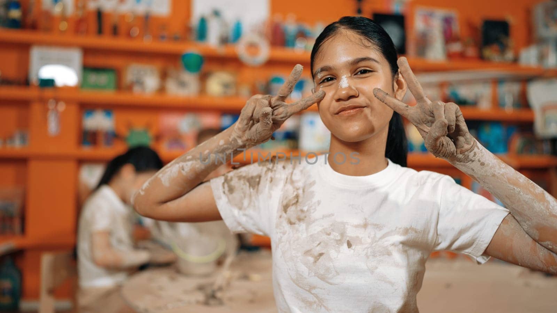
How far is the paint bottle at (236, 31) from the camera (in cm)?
320.1
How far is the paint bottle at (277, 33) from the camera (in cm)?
330.7
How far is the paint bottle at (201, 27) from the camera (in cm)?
313.1
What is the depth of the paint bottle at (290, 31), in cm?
330.7
